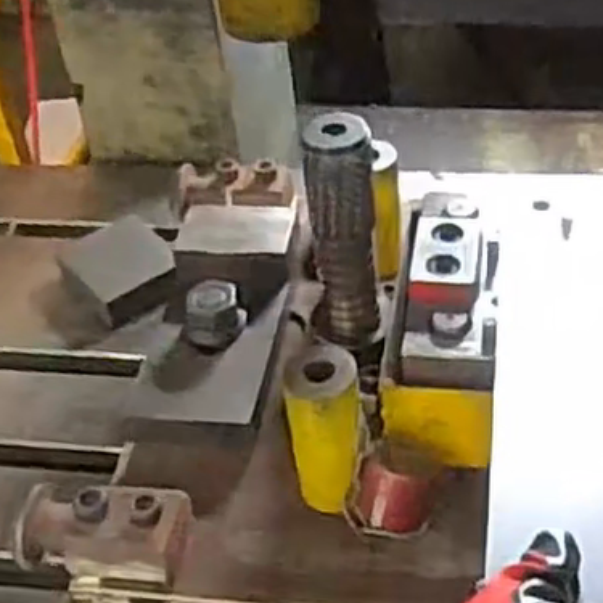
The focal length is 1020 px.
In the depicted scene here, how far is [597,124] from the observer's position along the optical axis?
4.830 feet

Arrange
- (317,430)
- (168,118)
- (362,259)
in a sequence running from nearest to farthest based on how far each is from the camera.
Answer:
(317,430), (362,259), (168,118)

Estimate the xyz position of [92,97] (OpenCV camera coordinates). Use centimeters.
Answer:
(-22.4, -21.9, 108.7)

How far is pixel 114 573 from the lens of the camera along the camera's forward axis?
565mm

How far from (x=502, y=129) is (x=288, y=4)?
117.3 cm

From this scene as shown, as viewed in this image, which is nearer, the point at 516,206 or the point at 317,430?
the point at 317,430

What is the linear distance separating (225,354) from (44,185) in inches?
21.48

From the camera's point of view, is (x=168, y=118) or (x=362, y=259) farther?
(x=168, y=118)

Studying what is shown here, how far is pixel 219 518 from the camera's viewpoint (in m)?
0.617

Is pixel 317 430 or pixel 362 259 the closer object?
pixel 317 430

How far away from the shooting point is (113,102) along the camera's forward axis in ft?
3.562

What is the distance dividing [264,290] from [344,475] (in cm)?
19.8

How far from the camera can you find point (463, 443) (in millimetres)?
568

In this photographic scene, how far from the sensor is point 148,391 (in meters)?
0.640

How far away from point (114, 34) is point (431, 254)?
1.868ft

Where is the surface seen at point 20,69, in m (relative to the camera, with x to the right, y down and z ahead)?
(-0.351, -0.289, 1.268)

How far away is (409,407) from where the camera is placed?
0.571 meters

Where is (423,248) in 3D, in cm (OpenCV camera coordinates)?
(7.3, -3.2, 60.1)

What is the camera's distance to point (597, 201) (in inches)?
25.14

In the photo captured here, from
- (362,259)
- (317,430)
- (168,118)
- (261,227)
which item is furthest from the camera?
(168,118)

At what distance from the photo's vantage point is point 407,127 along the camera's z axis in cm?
152.6

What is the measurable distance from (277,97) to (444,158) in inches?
10.32

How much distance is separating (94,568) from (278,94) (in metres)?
0.863
